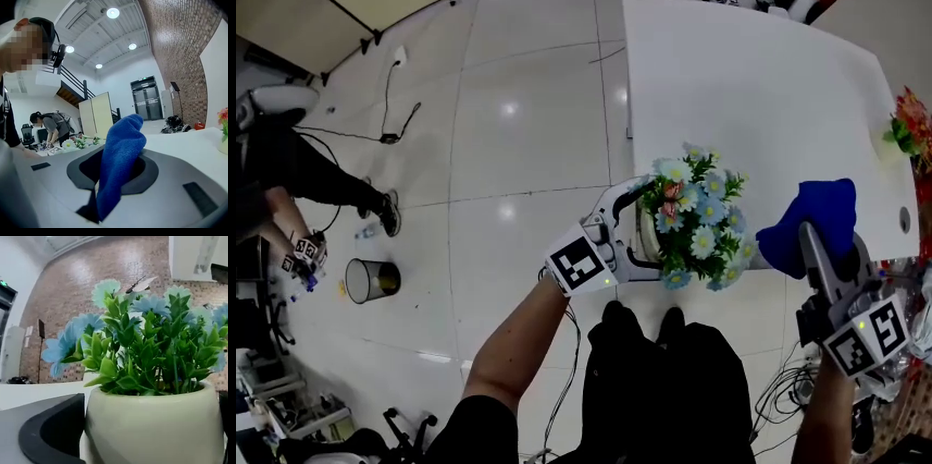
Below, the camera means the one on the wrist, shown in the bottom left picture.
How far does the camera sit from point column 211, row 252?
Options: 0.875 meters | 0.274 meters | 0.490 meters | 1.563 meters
0.875 meters
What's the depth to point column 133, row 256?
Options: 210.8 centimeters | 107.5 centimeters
210.8 centimeters
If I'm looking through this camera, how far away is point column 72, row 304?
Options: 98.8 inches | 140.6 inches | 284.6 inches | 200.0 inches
98.8 inches
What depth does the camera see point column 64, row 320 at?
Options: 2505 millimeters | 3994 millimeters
2505 millimeters
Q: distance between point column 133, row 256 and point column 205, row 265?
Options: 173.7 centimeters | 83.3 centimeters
173.7 centimeters
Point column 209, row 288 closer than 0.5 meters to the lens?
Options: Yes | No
No
